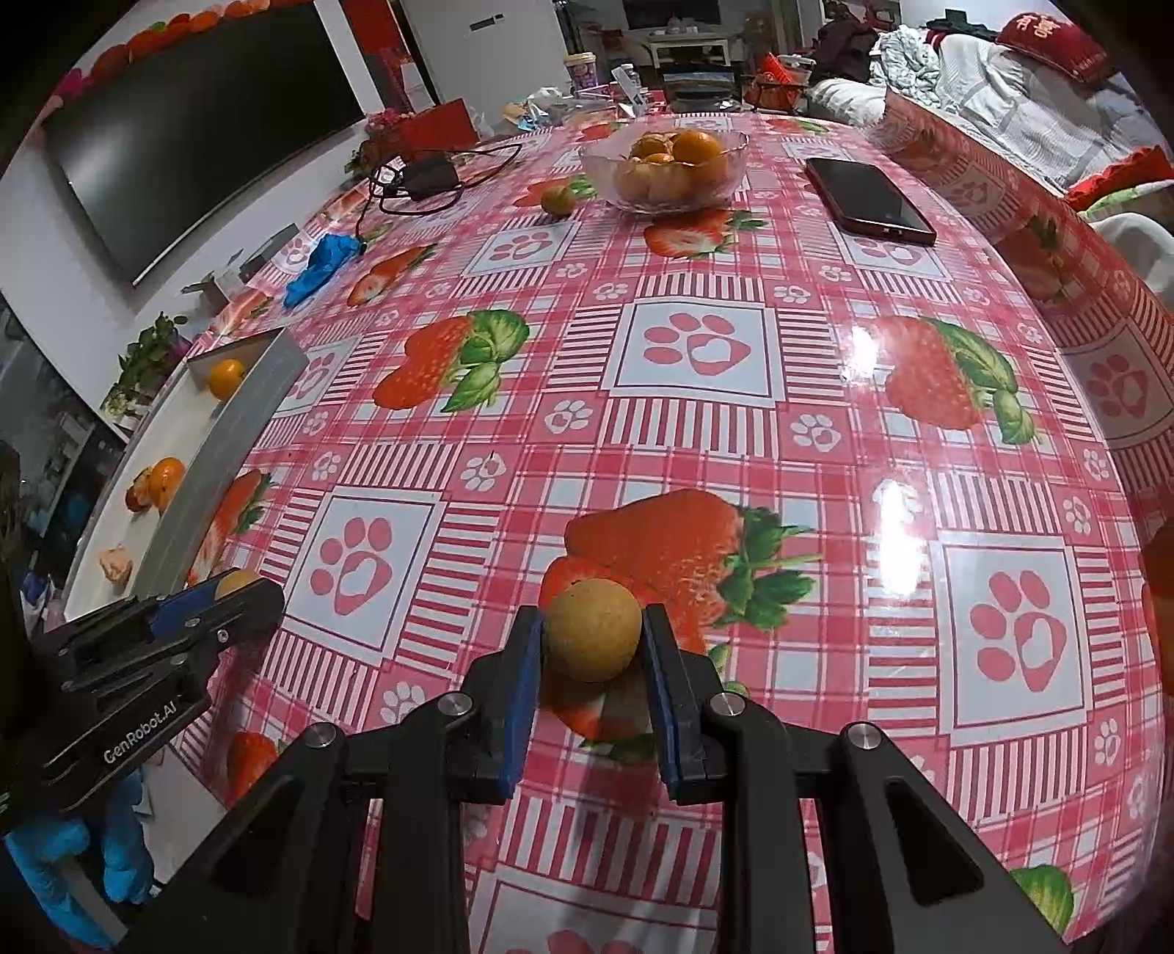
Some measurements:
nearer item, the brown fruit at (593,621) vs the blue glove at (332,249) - the brown fruit
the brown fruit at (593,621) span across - 24mm
